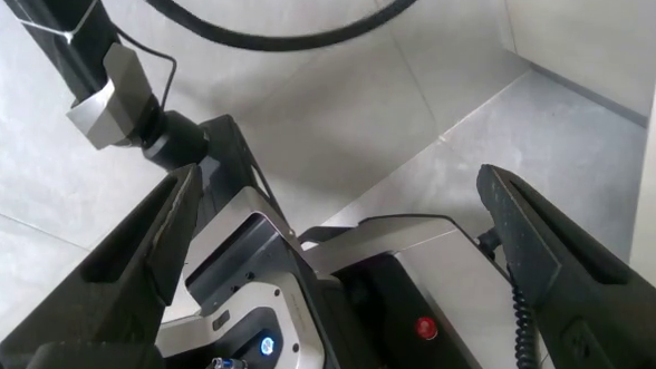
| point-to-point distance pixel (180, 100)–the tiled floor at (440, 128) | 61.4 cm |
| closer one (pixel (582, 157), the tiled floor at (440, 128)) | pixel (582, 157) |
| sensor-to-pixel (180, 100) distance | 66.8 cm |
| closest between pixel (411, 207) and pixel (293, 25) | pixel (293, 25) |
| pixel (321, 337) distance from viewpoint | 33.5 cm |
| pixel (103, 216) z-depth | 72.4 cm |
